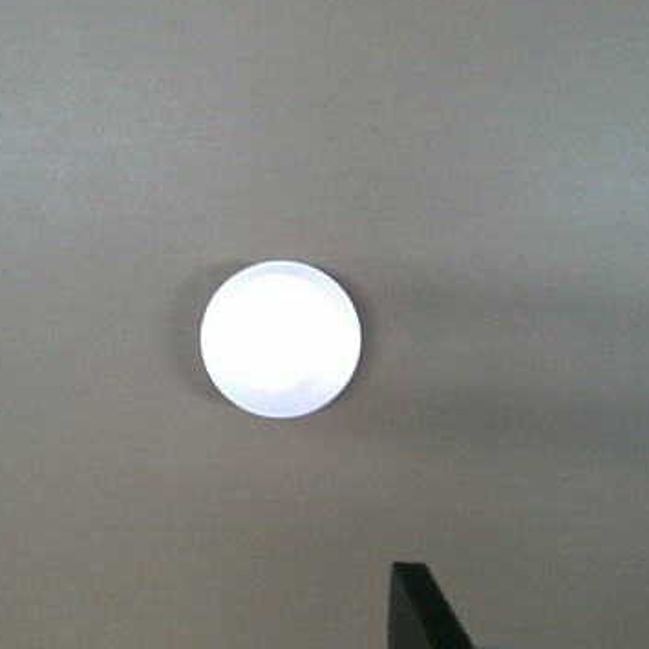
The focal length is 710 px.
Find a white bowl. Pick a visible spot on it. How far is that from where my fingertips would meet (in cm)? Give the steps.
Where the fingertips would meet: pixel (182, 603), depth ≈ 16.4 cm
White bowl: pixel (280, 339), depth ≈ 57.1 cm
Ahead = object depth − fingertip depth = 57.1 − 16.4 = 40.7 cm
Right of the fingertips ≈ 5.3 cm
Down from the fingertips ≈ -5.9 cm
Straight-line distance = √(ahead² + right² + down²) = √(40.7² + 5.3² + (-5.9)²) = 41.5 cm
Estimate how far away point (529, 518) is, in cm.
58.7
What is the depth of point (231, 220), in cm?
56.3
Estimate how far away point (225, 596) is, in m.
0.609
